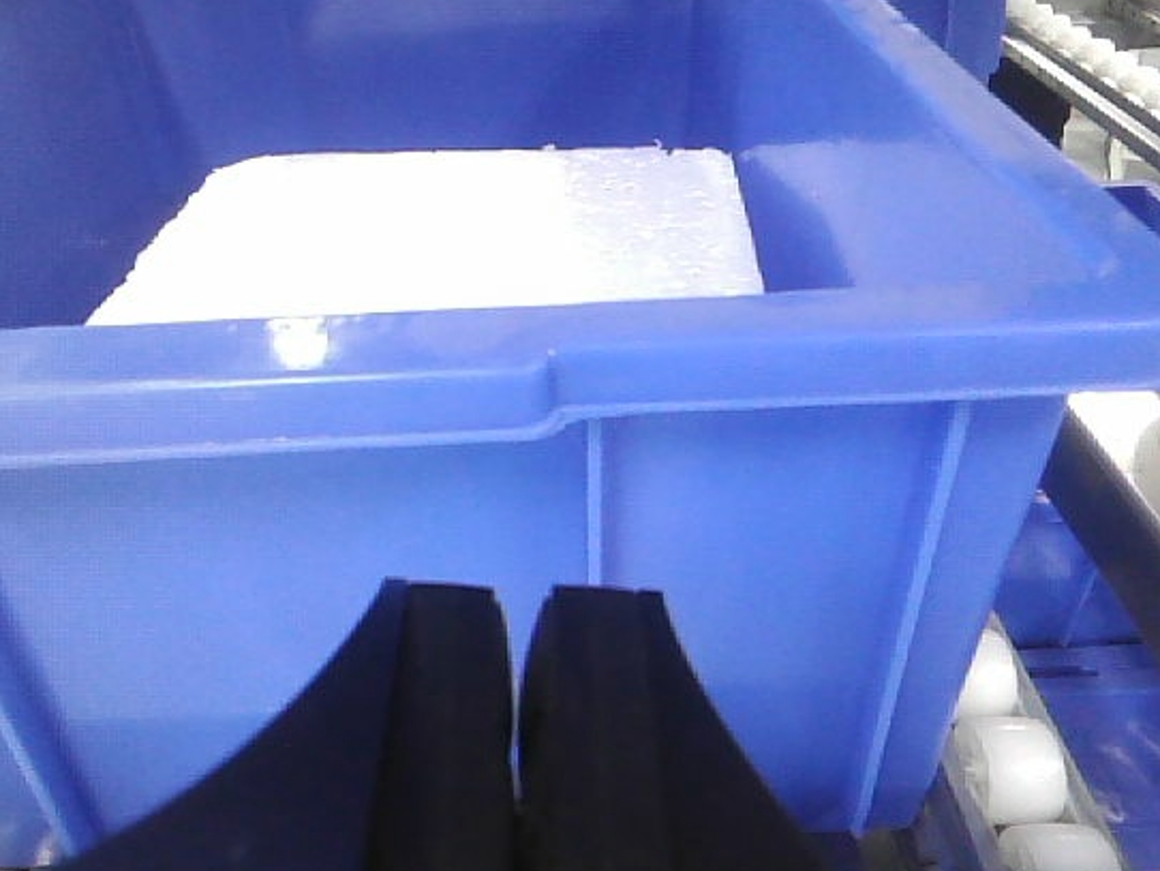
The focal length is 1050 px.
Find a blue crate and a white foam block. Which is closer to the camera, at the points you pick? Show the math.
Blue crate: pixel (474, 540), depth ≈ 21.3 cm
White foam block: pixel (452, 225), depth ≈ 43.3 cm
Compare the depths: 21.3 < 43.3
Closer to the camera: blue crate
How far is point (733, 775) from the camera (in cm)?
8.6
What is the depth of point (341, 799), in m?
0.077
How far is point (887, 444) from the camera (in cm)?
20.2
